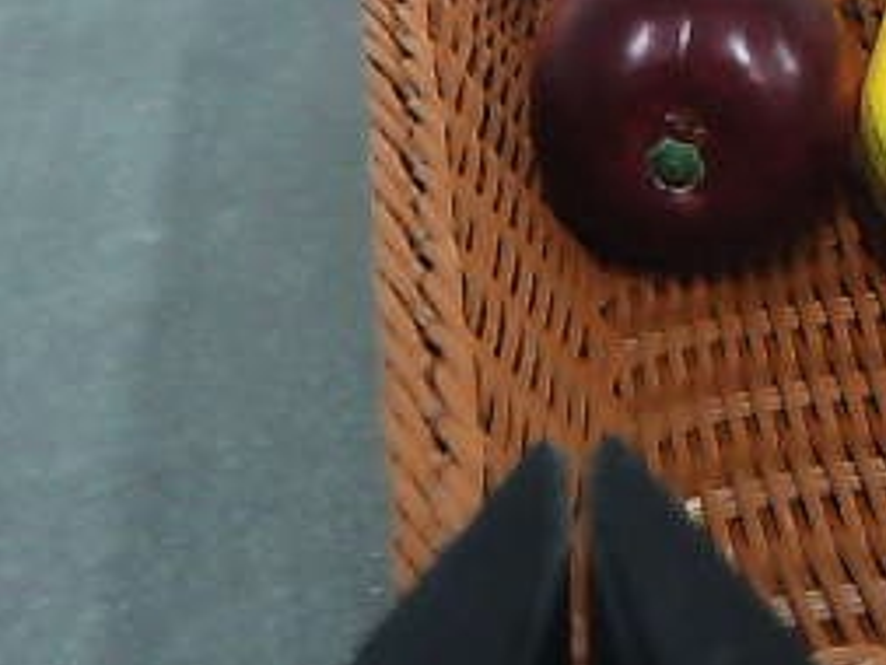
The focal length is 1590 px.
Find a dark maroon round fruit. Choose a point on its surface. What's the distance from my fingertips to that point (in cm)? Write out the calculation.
Where the fingertips would meet: pixel (592, 489), depth ≈ 12.3 cm
Dark maroon round fruit: pixel (698, 68), depth ≈ 28.6 cm
Ahead = object depth - fingertip depth = 28.6 - 12.3 = 16.3 cm
Right of the fingertips ≈ 2.0 cm
Down from the fingertips ≈ -3.7 cm
Total distance = sqrt(ahead^2 + right^2 + down^2) = sqrt(16.3^2 + 2.0^2 + (-3.7)^2) = 16.8 cm
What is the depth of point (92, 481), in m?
0.299
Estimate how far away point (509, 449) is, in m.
0.223
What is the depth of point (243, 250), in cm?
35.4
